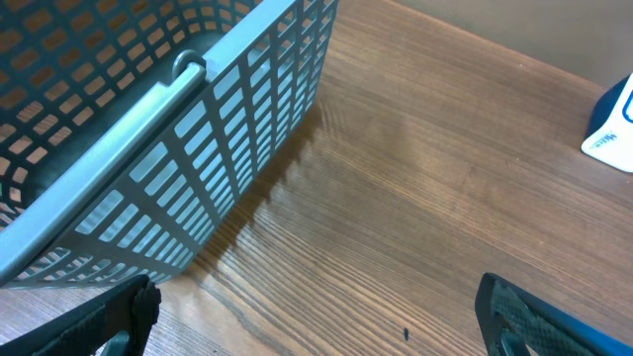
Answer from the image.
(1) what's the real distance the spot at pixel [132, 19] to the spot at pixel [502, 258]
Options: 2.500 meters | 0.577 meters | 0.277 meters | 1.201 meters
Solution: 0.577 meters
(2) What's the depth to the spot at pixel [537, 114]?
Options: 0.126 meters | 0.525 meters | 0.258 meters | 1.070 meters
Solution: 0.525 meters
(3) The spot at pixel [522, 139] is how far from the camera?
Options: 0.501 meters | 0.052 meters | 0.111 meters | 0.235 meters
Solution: 0.501 meters
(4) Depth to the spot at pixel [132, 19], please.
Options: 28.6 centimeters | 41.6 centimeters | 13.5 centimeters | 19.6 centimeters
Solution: 41.6 centimeters
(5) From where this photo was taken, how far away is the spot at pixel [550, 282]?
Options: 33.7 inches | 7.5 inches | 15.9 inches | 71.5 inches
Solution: 15.9 inches
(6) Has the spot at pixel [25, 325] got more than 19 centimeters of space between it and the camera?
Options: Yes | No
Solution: Yes
